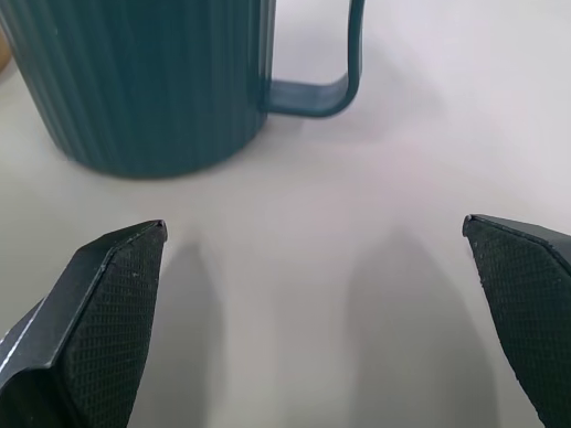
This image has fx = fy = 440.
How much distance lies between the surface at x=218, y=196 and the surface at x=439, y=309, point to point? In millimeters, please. 69 mm.
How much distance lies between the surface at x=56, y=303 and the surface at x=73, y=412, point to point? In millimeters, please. 15 mm.
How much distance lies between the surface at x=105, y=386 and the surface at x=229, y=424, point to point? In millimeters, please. 34 mm.
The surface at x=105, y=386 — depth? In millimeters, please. 65 mm.
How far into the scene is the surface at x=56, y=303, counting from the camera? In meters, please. 0.063 m.
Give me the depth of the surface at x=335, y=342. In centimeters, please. 10.3 cm.
